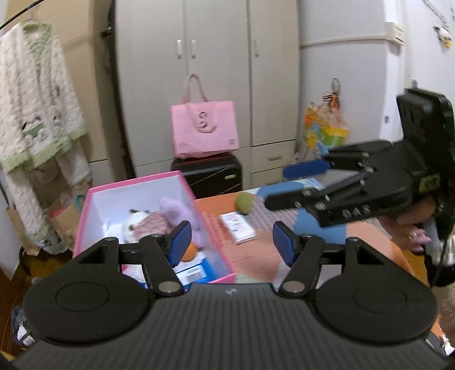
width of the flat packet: 46 mm
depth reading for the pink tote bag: 1018 mm
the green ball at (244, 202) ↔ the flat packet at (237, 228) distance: 86 mm
